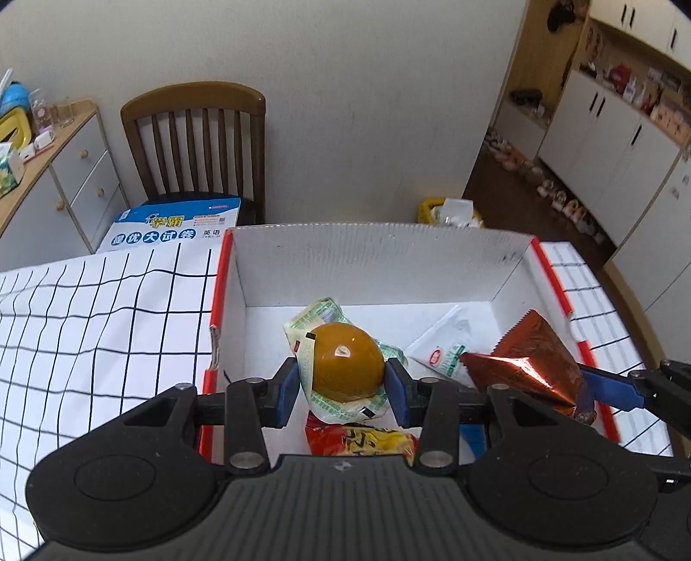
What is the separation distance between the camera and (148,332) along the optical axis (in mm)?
281

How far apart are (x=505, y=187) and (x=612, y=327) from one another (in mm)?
1906

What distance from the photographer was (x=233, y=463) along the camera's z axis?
5.8cm

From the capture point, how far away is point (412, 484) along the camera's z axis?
0.171ft

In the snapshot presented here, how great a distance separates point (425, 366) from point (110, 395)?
0.302m

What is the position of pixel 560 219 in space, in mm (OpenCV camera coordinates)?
(1494, -467, 1810)

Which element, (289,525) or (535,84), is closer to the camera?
(289,525)

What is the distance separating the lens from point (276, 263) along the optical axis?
26.3 centimetres

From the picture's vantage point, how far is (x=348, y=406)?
0.450ft

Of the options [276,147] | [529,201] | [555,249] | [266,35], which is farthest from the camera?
[529,201]

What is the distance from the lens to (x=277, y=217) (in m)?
1.134

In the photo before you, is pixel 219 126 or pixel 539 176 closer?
pixel 219 126

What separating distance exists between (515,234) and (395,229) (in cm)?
11.7

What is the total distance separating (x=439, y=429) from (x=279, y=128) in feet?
3.161

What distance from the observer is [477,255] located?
0.281 metres

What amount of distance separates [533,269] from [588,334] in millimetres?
181

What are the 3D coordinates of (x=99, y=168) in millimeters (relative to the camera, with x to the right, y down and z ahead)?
(-695, -340, 685)

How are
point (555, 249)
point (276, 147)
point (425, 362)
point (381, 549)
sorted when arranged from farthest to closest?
1. point (276, 147)
2. point (555, 249)
3. point (425, 362)
4. point (381, 549)

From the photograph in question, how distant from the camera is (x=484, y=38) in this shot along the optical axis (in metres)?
0.689

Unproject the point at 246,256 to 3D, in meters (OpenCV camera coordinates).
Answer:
(-0.077, -0.025, 0.252)

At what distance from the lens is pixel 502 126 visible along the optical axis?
7.511 feet

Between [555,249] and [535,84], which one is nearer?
[555,249]

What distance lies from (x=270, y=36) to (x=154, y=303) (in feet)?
2.436
